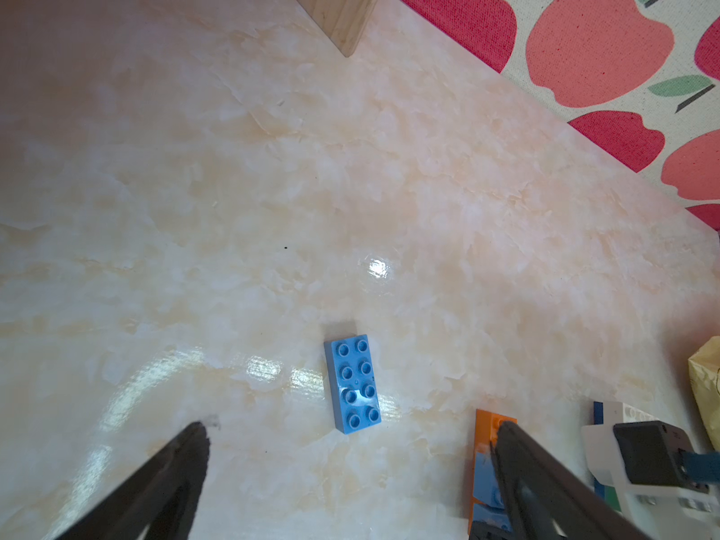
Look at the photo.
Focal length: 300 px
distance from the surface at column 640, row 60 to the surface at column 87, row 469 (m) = 0.711
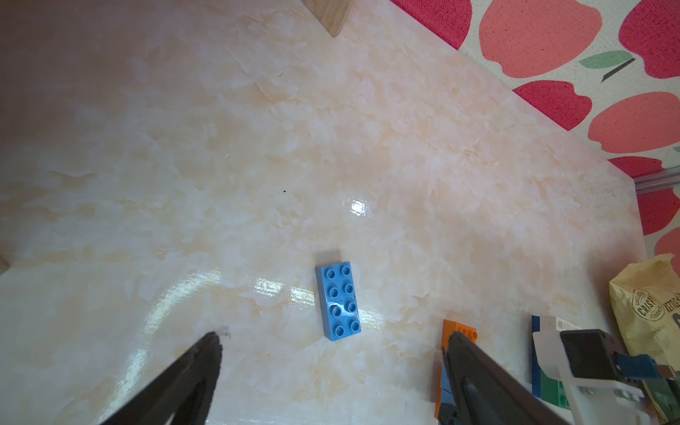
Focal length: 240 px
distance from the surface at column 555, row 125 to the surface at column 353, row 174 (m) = 0.507
